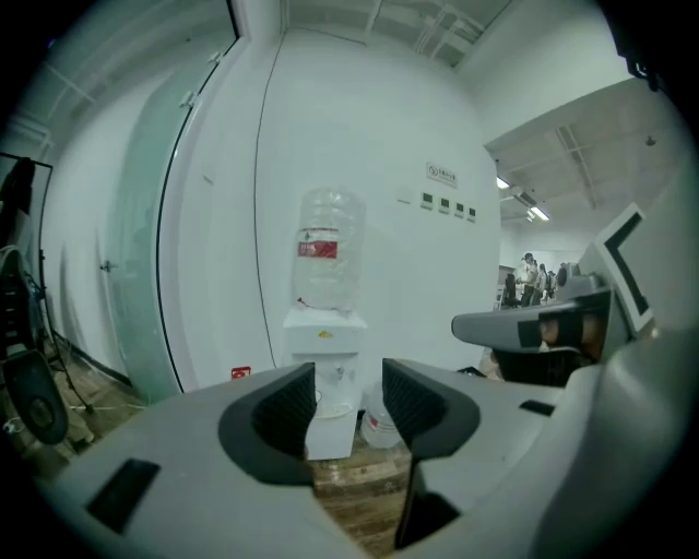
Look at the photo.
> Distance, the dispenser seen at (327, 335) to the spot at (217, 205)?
The distance is about 774 mm.
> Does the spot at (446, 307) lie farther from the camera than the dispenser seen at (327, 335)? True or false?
true
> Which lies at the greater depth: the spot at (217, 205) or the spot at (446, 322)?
The spot at (446, 322) lies farther out.
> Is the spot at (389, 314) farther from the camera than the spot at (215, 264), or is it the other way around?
The farther one is the spot at (389, 314).
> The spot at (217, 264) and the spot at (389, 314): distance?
It's about 919 mm.
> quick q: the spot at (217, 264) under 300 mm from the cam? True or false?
false
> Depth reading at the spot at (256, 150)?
It's 622 mm away.
